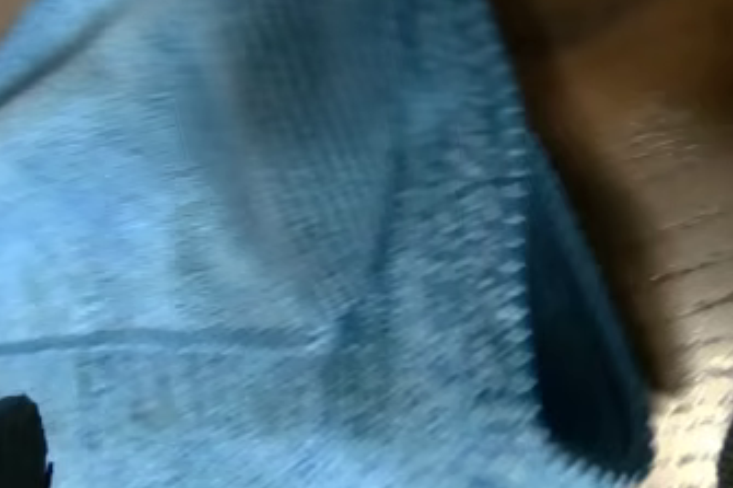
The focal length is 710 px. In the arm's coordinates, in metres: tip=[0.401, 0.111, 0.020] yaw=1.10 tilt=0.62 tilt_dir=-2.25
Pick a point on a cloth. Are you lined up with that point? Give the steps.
Cloth: pixel (217, 237)
Spot straight below the gripper: (399, 441)
Gap right in the image ≈ -0.045 m
Gap up in the image ≈ 0.018 m
Image right, in the arm's axes = (cos(yaw), sin(yaw)) = (cos(1.10), sin(1.10)) = (0.454, 0.891)
Image up, in the arm's axes = (-sin(yaw), cos(yaw)) = (-0.891, 0.454)
Move = gap right * image right + gap up * image up = -0.045 * (0.454, 0.891) + 0.018 * (-0.891, 0.454) = (-0.036, -0.032) m
Target = tip + move = (0.401, 0.111) + (-0.036, -0.032) = (0.365, 0.079) m
Distance to move = sqrt((-0.036)^2 + (-0.032)^2) = 0.048 m
Lined up (within 0.02 m)? 0.048 >= 0.02, so no
